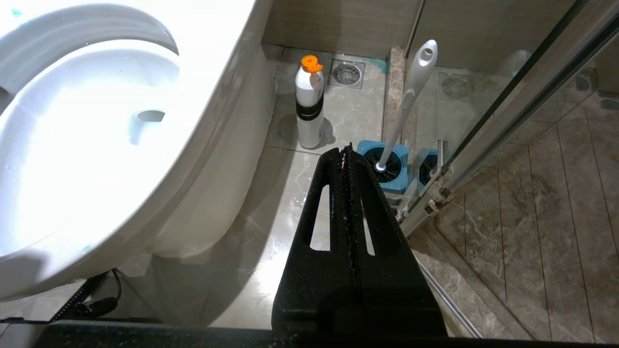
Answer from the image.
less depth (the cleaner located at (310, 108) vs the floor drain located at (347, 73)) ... cleaner
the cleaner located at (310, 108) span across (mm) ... 59
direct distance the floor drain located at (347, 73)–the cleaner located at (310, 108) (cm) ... 32.0
